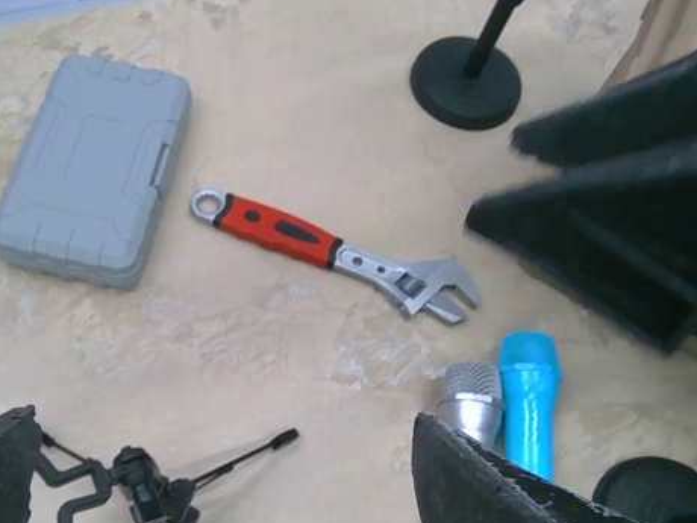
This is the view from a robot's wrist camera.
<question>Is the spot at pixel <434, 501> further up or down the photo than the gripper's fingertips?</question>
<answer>down</answer>
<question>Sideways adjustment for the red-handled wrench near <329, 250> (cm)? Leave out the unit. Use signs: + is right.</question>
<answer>+6.6</answer>
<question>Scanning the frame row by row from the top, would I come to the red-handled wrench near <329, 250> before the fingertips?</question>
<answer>yes</answer>
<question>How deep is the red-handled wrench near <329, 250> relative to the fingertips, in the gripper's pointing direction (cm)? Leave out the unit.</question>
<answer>32.5</answer>
